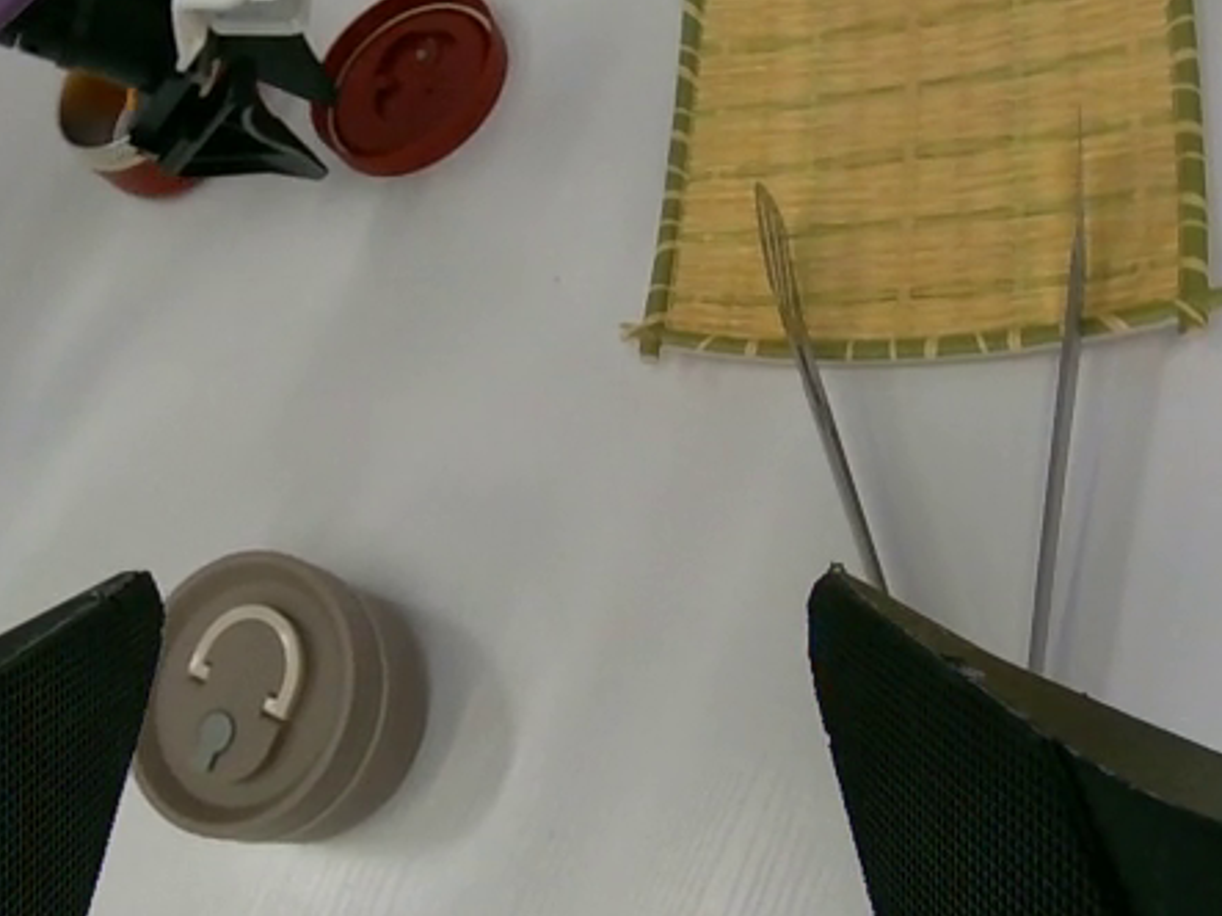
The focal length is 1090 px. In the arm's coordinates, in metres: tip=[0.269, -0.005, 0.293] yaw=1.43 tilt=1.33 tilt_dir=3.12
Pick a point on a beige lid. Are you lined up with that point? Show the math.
Beige lid: at (291, 691)
Going straight down, the gripper lands at: (809, 811)
Gap right in the image ≈ -0.185 m
Gap up in the image ≈ 0.047 m
Image right, in the arm's axes = (cos(yaw), sin(yaw)) = (cos(1.43), sin(1.43)) = (0.140, 0.990)
Image up, in the arm's axes = (-sin(yaw), cos(yaw)) = (-0.990, 0.140)
Move = gap right × image right + gap up × image up = -0.185 × (0.140, 0.990) + 0.047 × (-0.990, 0.140) = (-0.072, -0.177) m
New position = tip + move = (0.269, -0.005) + (-0.072, -0.177) = (0.197, -0.182) m
Distance to move = √((-0.072)² + (-0.177)²) = 0.191 m
Lined up (within 0.02 m)? 0.191 ≥ 0.02, so no
